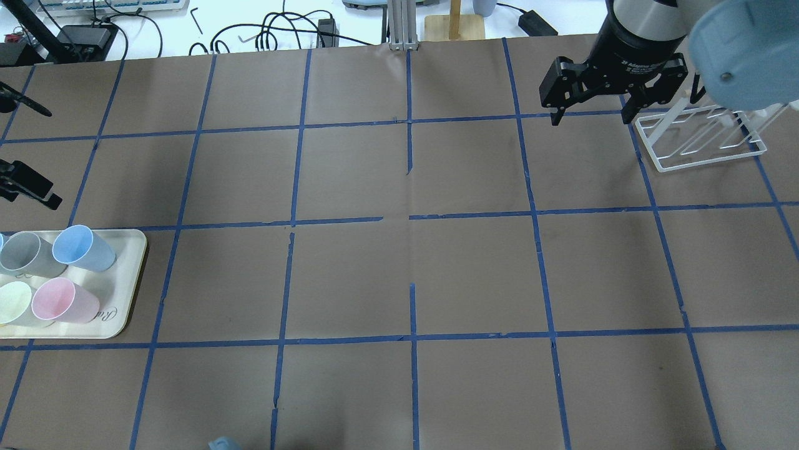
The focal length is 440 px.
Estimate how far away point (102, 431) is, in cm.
74.6
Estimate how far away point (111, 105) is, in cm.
105.2
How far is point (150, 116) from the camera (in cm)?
103.5
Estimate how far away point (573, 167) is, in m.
0.909
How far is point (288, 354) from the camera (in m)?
0.787
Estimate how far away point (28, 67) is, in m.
1.130
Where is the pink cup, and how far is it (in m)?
(55, 298), 0.810 m
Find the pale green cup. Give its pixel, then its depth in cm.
(15, 297), 80.7 cm
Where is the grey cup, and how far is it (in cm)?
(27, 255), 84.4 cm
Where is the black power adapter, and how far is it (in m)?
(530, 22), 1.162 m
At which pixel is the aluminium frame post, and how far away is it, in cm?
(402, 32), 101.9 cm
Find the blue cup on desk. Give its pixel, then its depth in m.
(484, 8), 1.177 m
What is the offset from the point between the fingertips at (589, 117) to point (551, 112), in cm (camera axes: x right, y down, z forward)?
-5.7, -0.2, -2.0
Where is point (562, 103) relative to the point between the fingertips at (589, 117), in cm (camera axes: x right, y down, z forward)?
-5.3, -0.6, -4.8
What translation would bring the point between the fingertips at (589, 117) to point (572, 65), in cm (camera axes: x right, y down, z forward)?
-5.8, -3.5, -9.0
